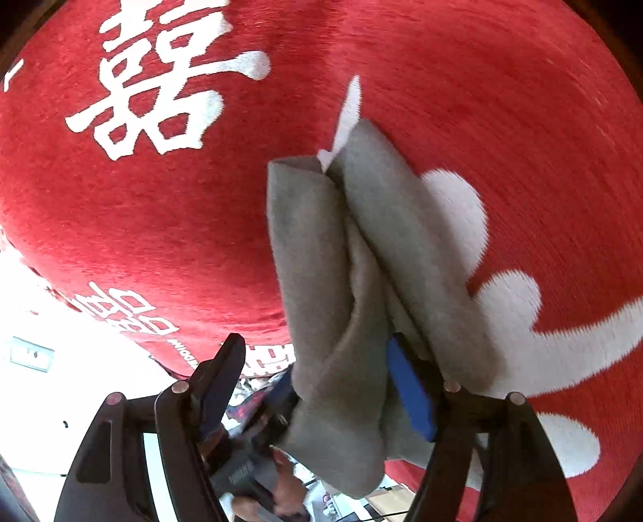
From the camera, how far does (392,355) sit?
0.356 ft

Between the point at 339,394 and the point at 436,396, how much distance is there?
5.8 centimetres

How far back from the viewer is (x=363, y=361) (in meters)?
0.118

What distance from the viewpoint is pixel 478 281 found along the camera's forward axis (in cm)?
8.0

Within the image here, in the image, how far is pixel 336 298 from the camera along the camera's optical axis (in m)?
0.121

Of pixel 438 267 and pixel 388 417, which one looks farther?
pixel 388 417

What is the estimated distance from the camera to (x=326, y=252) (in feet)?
0.394

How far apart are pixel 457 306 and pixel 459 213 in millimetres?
37

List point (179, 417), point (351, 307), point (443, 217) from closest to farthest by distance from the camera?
point (179, 417)
point (443, 217)
point (351, 307)

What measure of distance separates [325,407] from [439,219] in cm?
10.6

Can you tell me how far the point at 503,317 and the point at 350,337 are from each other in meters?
0.070

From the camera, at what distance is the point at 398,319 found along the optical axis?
0.117 metres

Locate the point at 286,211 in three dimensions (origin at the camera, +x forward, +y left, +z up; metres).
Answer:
(0.126, 0.016, 0.033)

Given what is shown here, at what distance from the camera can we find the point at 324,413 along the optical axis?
11.8 centimetres

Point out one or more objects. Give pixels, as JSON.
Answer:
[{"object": "white floor", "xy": [48, 402]}]

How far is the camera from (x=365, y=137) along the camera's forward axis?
0.346 ft

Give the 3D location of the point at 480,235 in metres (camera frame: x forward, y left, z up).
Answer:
(0.075, -0.059, 0.014)

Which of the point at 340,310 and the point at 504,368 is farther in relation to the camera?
the point at 340,310
